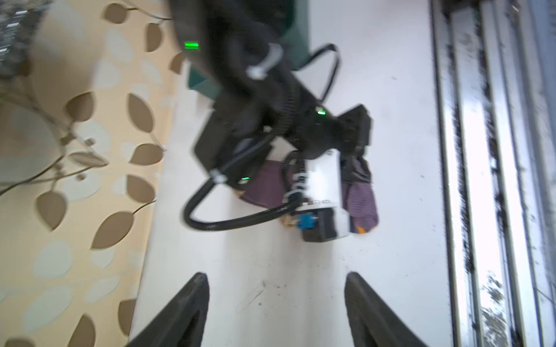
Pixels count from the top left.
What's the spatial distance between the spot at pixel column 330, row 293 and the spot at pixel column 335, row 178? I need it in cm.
approx. 18.4 centimeters
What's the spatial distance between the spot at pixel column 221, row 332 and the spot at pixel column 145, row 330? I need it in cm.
approx. 40.8 centimeters
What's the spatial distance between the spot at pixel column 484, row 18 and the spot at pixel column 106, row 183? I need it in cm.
approx. 83.0 centimeters
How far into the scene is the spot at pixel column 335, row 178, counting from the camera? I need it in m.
approx. 0.211 meters
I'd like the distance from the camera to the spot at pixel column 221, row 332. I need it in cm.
approx. 37.9 centimeters
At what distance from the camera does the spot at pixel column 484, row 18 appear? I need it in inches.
approx. 10.2 inches
